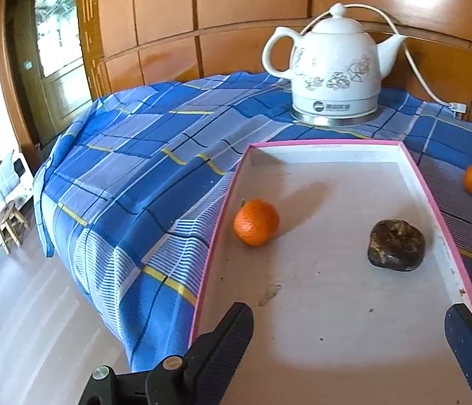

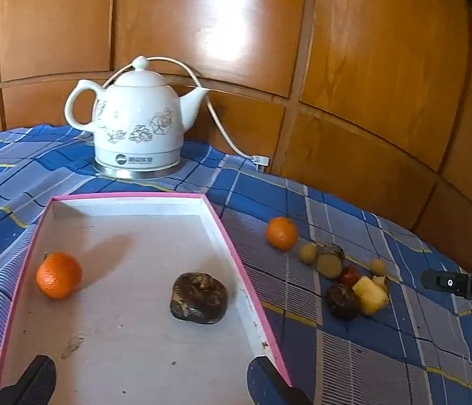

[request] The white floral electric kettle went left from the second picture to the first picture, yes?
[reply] No
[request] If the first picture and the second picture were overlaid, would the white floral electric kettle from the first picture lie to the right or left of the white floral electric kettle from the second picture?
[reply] Right
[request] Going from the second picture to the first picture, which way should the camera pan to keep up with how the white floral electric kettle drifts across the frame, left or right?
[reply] Right
